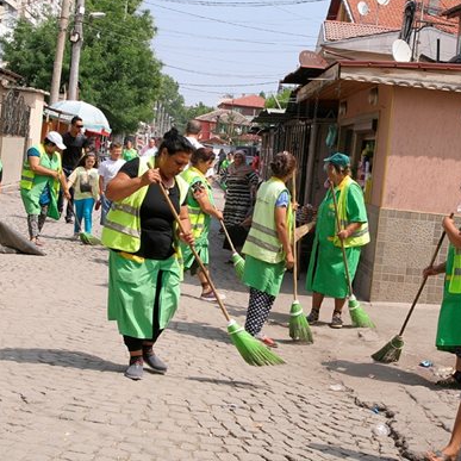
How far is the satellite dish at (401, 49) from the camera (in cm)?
1425.0
